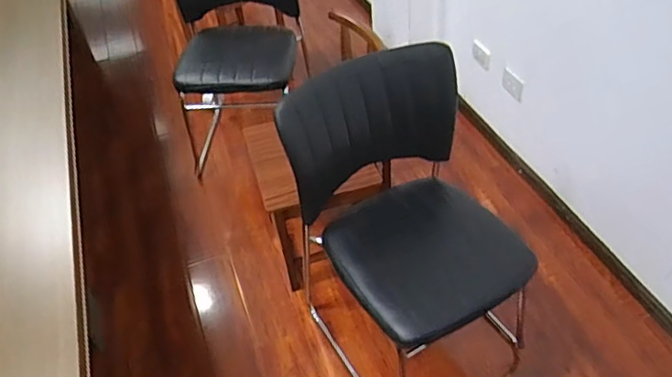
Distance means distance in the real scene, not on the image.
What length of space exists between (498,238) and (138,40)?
2109mm

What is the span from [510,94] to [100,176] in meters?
1.574

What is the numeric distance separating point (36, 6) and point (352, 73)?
1008 millimetres

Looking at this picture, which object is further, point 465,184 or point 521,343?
point 465,184

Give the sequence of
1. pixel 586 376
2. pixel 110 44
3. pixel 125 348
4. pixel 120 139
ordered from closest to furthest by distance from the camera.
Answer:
pixel 586 376 < pixel 125 348 < pixel 120 139 < pixel 110 44

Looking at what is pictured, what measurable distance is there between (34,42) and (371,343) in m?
1.191

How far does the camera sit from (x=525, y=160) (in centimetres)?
187.2

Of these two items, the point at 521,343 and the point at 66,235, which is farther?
the point at 521,343

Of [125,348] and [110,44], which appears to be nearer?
[125,348]

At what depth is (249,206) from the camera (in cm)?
199.6

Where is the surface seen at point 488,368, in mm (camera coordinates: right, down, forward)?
(417, 491, 1426)

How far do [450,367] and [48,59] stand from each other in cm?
129.0

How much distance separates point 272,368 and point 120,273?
600 mm

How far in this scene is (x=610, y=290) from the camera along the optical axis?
4.981ft

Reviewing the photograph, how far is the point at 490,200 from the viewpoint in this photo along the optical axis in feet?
6.606

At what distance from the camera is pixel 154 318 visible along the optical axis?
168.6 cm

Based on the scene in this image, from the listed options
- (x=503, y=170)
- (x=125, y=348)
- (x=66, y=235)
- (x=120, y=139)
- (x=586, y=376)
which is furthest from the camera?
(x=120, y=139)

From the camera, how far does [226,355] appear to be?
61.67 inches

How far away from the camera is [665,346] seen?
4.571 feet

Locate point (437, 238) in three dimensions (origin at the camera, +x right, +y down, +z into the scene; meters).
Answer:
(0.240, 0.118, 1.253)

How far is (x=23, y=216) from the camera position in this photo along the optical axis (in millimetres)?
1033

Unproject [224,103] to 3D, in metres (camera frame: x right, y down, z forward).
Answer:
(-0.458, -0.352, 2.317)

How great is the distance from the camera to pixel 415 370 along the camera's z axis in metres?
1.431
